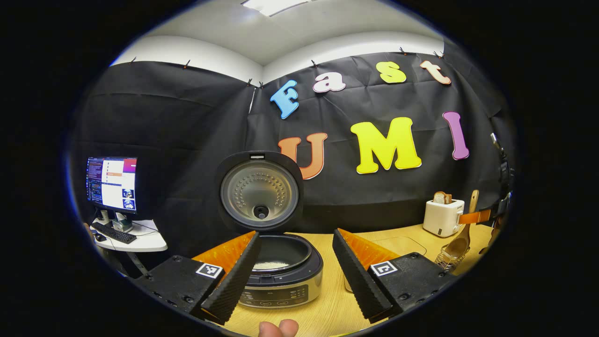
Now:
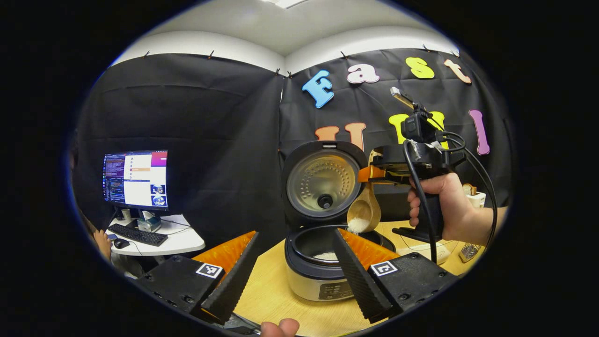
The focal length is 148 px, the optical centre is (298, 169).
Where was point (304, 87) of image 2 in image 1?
[272, 97]
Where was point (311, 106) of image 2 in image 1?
[277, 117]
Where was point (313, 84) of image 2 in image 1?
[281, 94]
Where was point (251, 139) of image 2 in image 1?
[216, 150]
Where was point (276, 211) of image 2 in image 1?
hidden
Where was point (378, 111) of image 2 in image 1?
[341, 120]
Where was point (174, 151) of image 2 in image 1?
[144, 159]
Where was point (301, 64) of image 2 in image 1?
[276, 74]
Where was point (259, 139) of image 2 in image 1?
[225, 150]
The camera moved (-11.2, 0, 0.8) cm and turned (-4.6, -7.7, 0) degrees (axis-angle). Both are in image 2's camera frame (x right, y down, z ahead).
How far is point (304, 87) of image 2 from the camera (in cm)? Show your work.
In image 1: (272, 97)
Lens distortion: too large to triangulate
Estimated depth ≈ 97.5 cm
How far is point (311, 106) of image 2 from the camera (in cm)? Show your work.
In image 1: (277, 117)
Lens distortion: too large to triangulate
Estimated depth ≈ 95.7 cm
